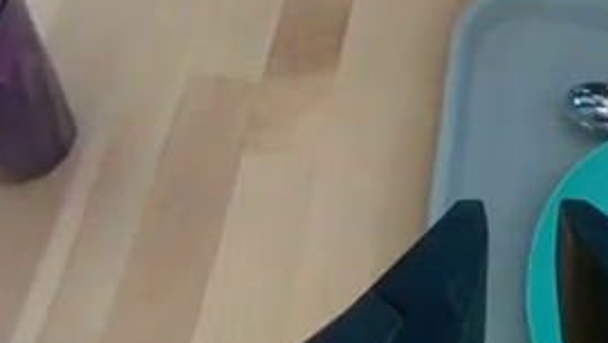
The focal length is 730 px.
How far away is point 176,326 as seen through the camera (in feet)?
1.48

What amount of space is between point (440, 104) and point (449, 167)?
5.4cm

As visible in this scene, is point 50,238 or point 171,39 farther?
point 171,39

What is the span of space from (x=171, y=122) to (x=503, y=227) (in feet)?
0.75

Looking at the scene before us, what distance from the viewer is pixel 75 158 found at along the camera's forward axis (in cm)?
49.0

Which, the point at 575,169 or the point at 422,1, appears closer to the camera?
the point at 575,169

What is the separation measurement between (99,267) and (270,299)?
0.10 m

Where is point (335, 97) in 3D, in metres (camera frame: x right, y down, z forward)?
(0.023, -0.051, 0.503)

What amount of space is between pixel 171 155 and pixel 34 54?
11.9cm

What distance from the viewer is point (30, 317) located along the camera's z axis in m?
0.46

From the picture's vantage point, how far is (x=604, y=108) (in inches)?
18.79

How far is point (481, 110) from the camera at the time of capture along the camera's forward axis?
49.6 cm

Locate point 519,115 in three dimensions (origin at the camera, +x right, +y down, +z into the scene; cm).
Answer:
(15.2, -3.9, 49.4)

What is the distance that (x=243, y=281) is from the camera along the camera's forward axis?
1.509 feet

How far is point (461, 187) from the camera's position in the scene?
0.47 m

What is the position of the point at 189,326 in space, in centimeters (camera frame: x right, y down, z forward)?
(-6.3, 8.9, 45.2)

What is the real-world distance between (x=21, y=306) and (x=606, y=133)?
38.4 centimetres

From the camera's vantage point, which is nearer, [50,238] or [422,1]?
[50,238]

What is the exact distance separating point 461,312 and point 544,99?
0.46 m

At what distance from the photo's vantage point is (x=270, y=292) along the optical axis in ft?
1.50

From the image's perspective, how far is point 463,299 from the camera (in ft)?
0.24
